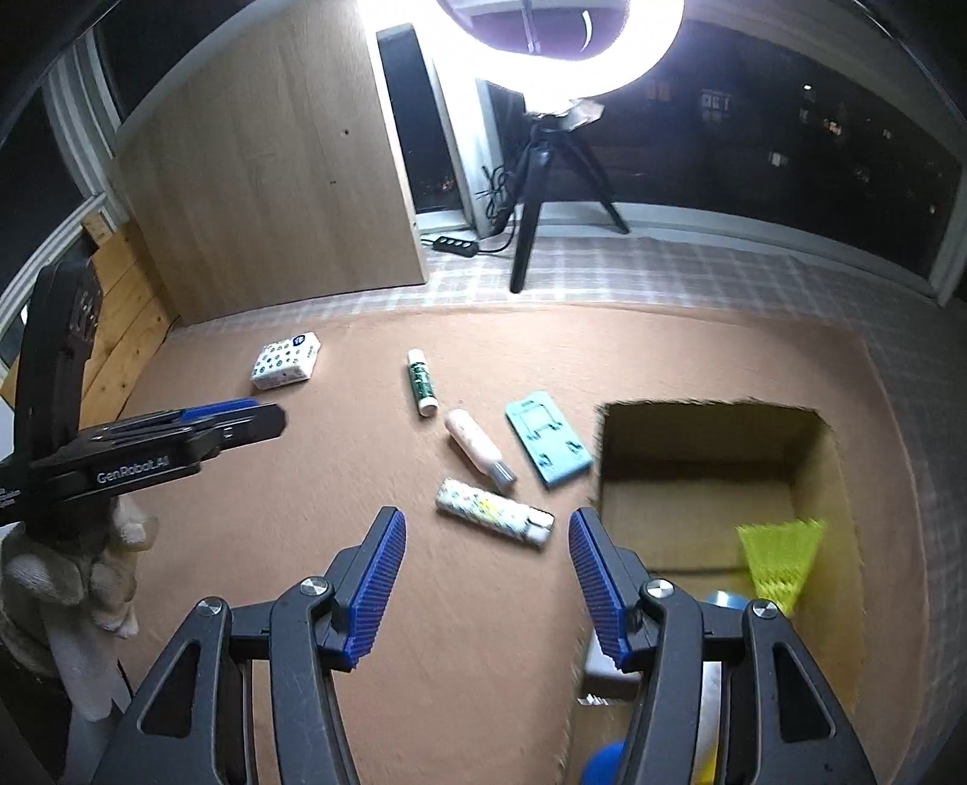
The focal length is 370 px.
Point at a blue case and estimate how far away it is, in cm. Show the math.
Position in the image: (552, 442)
Endpoints: (526, 449), (569, 425)
Apparent span = √((569 − 526)² + (449 − 425)²) = 49 px
Actual span ≈ 3.7 cm
Depth = focal length × actual span ÷ apparent span = 370 × 3.7 ÷ 49 = 27.9 cm
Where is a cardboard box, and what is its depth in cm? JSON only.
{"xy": [686, 473], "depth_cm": 23.2}
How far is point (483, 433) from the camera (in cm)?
27.2
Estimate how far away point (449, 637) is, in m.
0.209
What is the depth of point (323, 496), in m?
0.285
